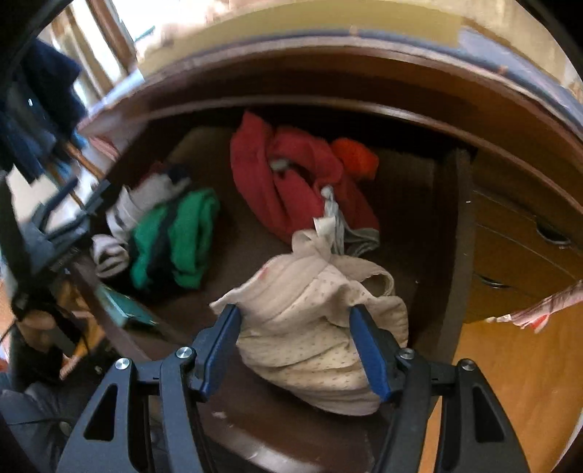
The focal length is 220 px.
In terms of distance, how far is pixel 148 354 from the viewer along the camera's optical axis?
0.11m

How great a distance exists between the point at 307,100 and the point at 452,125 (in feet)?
0.36

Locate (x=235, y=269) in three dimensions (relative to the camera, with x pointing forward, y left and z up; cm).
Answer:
(21.3, 5.7, -1.8)

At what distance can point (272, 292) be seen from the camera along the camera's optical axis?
0.12m

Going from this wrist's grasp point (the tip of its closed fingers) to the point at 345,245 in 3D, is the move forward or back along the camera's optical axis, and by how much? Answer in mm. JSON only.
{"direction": "forward", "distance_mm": 65}

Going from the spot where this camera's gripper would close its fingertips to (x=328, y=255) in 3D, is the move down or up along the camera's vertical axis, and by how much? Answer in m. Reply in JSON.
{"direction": "up", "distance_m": 0.033}

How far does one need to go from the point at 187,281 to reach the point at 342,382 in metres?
0.17

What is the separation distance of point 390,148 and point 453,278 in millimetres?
200

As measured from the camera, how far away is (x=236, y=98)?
16.4 cm

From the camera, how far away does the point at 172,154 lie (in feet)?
1.06

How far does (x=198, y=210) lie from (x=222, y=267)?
62mm

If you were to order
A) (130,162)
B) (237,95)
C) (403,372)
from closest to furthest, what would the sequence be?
1. (403,372)
2. (237,95)
3. (130,162)

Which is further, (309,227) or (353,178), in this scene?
(353,178)

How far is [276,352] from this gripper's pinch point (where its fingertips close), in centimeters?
2.8

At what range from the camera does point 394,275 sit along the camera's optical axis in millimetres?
184

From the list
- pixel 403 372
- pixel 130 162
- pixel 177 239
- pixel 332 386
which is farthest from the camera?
pixel 130 162

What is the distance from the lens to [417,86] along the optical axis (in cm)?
9.2

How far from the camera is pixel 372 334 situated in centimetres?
8.7

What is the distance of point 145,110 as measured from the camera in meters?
0.20

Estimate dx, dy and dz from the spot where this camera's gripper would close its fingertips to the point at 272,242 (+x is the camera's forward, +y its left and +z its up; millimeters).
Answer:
(86, 21, 44)

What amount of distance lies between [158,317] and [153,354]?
100 mm

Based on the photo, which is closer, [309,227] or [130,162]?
[309,227]

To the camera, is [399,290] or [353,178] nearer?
[399,290]

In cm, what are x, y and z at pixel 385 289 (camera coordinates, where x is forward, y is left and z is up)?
(14.6, -6.4, -2.7)

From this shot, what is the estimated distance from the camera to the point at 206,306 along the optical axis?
0.669ft

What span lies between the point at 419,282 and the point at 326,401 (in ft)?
0.41

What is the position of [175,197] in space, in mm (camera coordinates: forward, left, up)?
(261, 156, 71)
